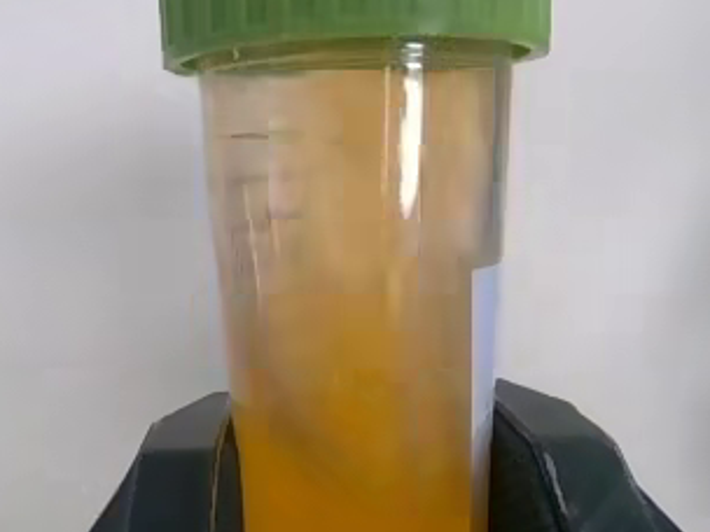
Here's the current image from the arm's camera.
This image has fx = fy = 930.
Any yellow tube in view? Answer in JSON.
=> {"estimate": true}
For this image, determine the depth of pixel (379, 204). In millimetres, please. Answer in JSON.
=> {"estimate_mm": 75}
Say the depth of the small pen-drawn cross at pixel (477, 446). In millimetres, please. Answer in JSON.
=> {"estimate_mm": null}
